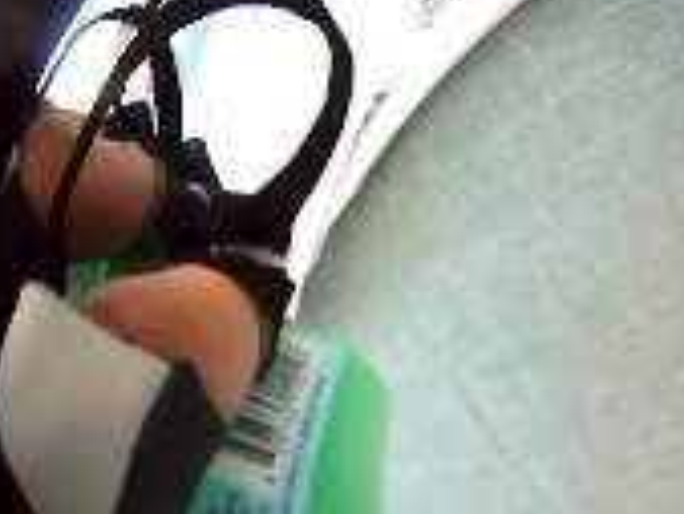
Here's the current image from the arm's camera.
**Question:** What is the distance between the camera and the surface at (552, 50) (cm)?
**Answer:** The depth is 10.2 cm.

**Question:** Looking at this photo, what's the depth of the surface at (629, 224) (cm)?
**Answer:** Depth: 8.8 cm.

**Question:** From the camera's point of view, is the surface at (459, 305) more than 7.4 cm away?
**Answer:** Yes

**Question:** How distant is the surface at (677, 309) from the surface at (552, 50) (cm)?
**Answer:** Estimated: 12.0 cm.

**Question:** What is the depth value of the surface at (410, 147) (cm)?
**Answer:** 14.6 cm.

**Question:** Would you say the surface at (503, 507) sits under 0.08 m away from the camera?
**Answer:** No

